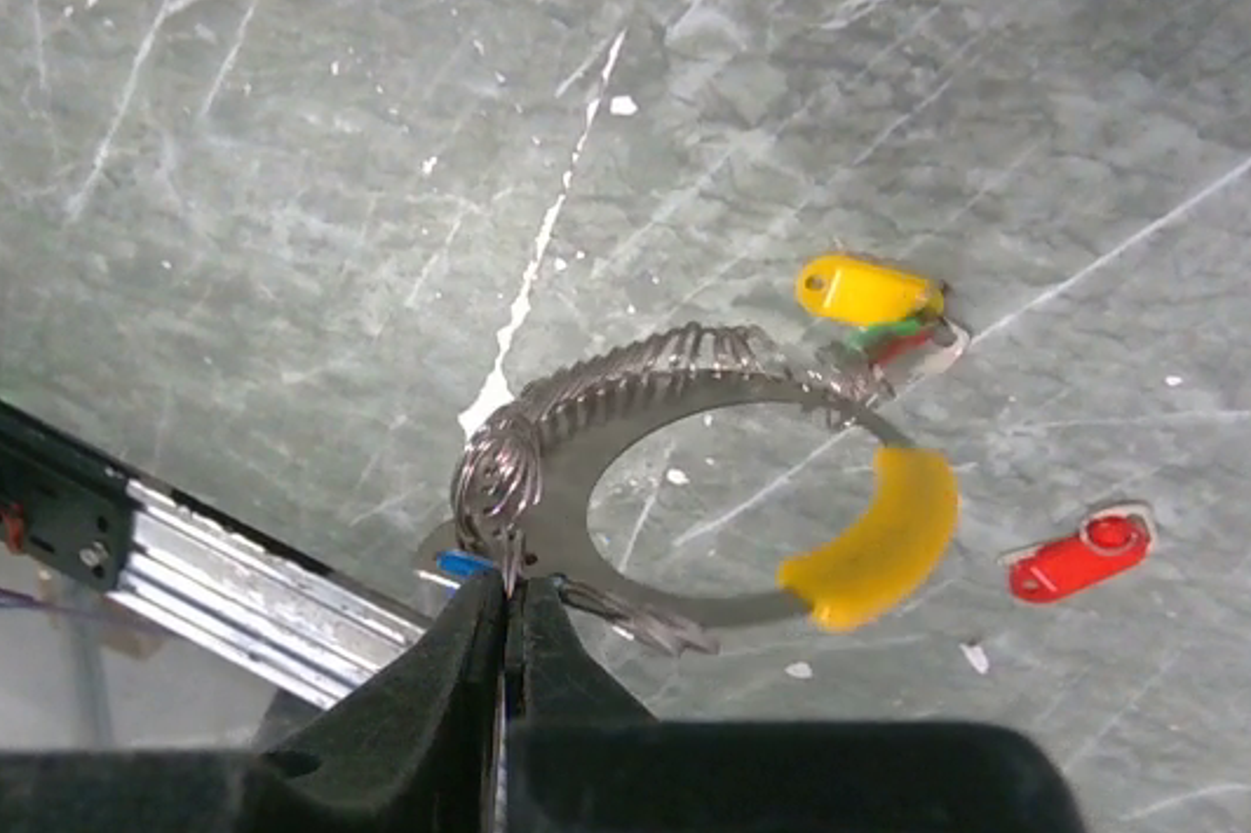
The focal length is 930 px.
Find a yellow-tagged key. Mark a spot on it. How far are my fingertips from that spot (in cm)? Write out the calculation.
Where the fingertips would meet: at (528, 583), depth ≈ 14.9 cm
Yellow-tagged key: at (841, 287), depth ≈ 31.3 cm
Forward = object depth - fingertip depth = 31.3 - 14.9 = 16.4 cm
Right of the fingertips ≈ 10.3 cm
Down from the fingertips ≈ -8.2 cm
Straight-line distance = √(forward² + right² + down²) = √(16.4² + 10.3² + (-8.2)²) = 21.0 cm
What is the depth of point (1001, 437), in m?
0.326
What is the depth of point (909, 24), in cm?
27.2
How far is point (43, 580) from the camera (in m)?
0.550
